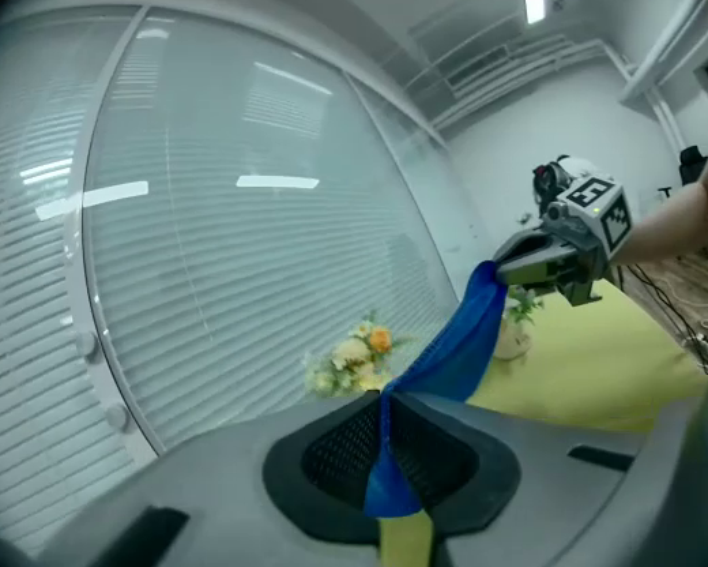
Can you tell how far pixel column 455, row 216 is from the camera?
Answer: 138.1 centimetres.
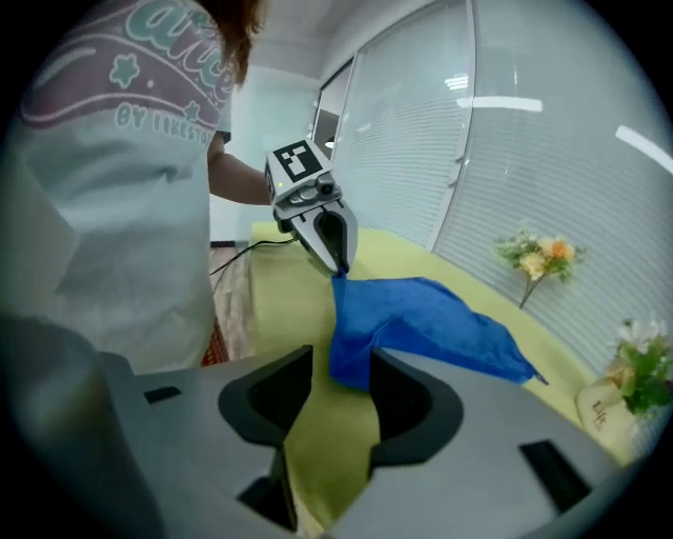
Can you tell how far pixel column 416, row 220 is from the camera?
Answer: 62.8 centimetres.
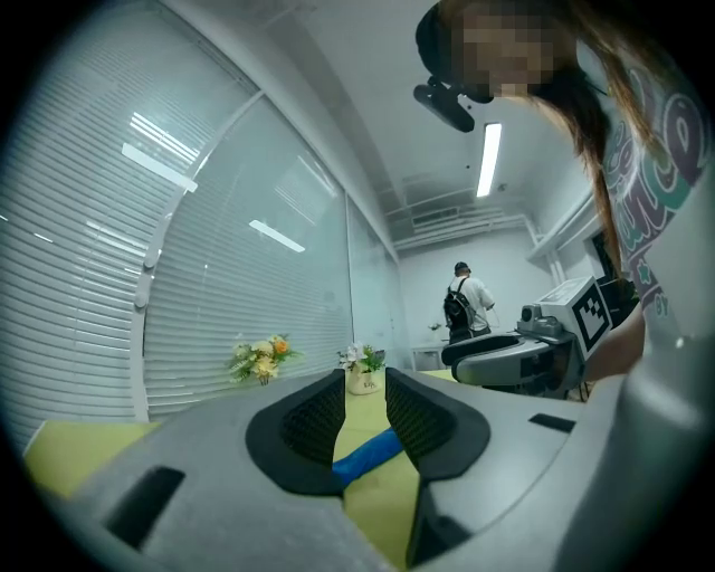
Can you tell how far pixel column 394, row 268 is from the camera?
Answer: 308.1 centimetres.
